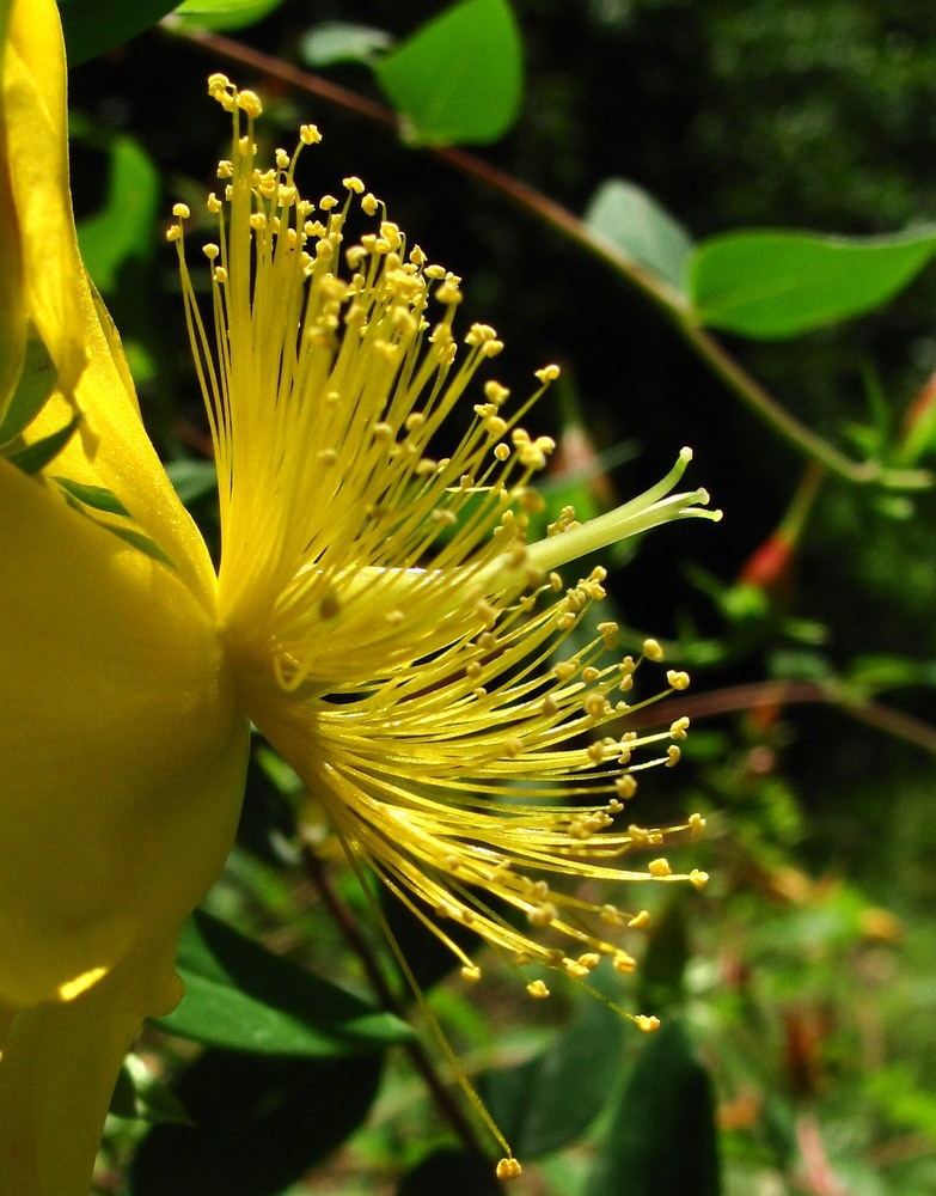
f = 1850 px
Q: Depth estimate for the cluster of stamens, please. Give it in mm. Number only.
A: 77
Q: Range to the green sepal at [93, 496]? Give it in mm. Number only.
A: 70
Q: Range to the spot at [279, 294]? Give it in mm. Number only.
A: 77
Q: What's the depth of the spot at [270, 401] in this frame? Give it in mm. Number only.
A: 78
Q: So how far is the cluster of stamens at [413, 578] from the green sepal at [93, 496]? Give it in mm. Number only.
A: 14
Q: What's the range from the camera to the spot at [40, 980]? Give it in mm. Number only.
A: 65
